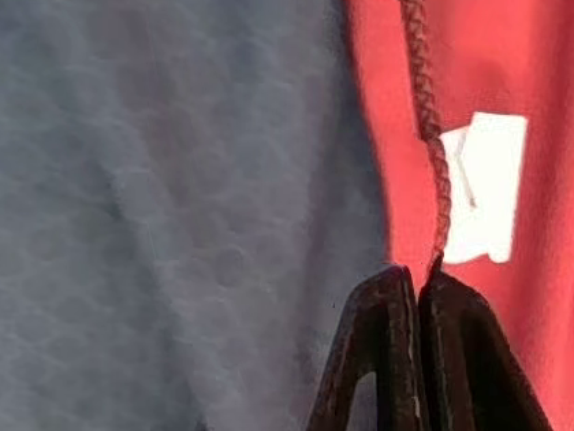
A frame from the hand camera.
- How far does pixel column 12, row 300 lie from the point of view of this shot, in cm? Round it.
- 16 centimetres
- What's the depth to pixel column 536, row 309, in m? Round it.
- 0.16 metres
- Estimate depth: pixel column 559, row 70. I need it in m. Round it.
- 0.15 metres
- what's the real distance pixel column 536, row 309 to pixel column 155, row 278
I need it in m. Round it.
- 0.07 metres
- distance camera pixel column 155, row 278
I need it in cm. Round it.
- 15 centimetres
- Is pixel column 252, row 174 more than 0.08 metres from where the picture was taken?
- yep
